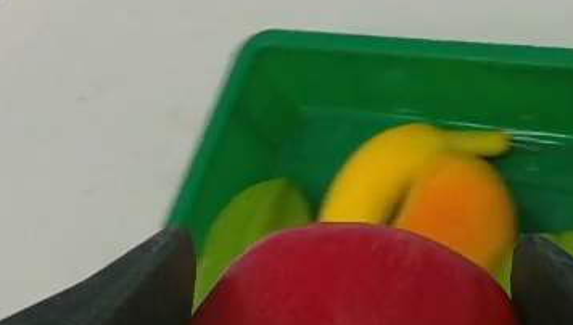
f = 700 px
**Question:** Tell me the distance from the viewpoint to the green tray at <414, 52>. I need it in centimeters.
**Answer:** 34.1 cm

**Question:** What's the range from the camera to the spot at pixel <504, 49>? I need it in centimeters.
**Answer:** 32.0 cm

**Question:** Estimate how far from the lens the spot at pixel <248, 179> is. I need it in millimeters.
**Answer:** 388 mm

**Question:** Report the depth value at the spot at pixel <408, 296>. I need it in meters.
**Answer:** 0.109 m

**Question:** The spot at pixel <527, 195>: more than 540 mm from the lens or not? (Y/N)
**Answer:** N

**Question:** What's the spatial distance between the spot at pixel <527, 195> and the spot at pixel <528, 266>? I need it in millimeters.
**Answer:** 228 mm

